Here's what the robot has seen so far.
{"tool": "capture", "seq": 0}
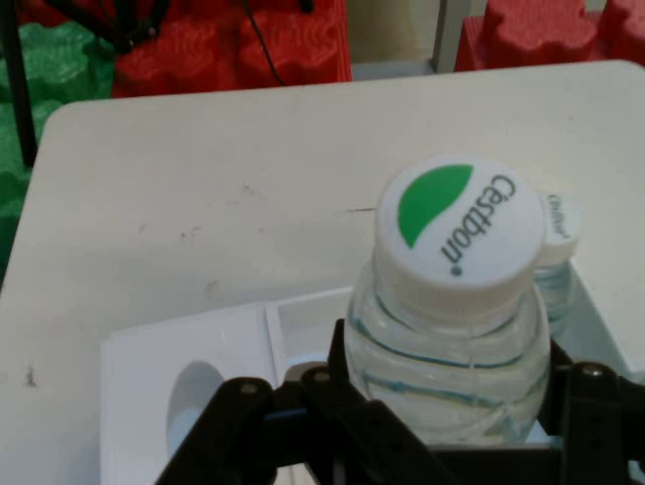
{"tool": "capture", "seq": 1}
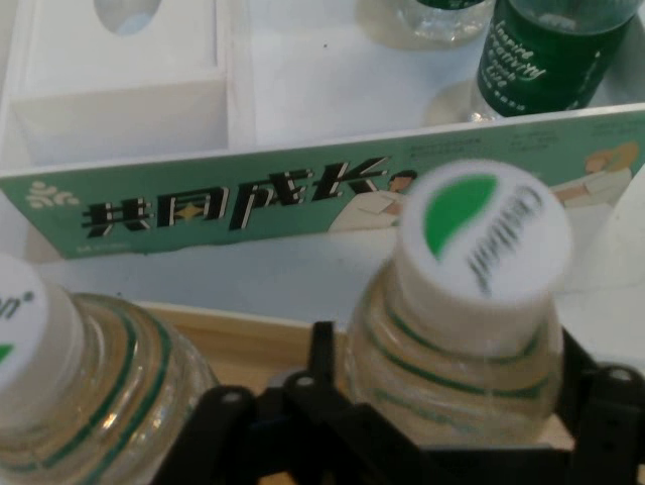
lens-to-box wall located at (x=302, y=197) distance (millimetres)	298
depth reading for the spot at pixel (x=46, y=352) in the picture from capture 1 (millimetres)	114
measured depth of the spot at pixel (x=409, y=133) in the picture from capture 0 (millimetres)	582
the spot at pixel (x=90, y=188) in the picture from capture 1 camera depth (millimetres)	275
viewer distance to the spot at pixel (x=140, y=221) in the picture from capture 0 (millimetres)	534
